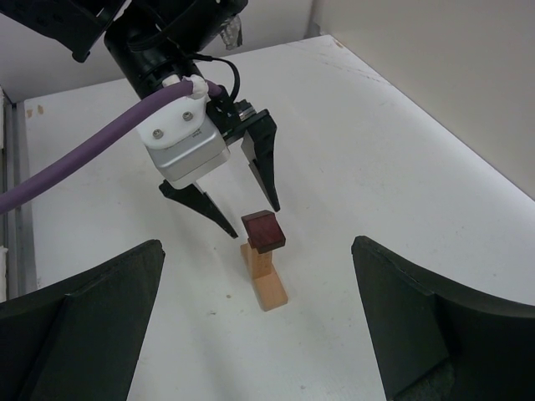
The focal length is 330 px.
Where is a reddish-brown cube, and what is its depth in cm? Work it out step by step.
Location: (266, 237)
Edges: (257, 212), (271, 250)
Apparent size = √((271 - 257)² + (250 - 212)²) = 40 px
True size ≈ 4.1 cm
Depth = focal length · true size / apparent size = 330 · 4.1 / 40 = 33.8 cm
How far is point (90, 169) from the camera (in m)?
0.521
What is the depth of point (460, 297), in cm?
7.8
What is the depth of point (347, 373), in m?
0.353
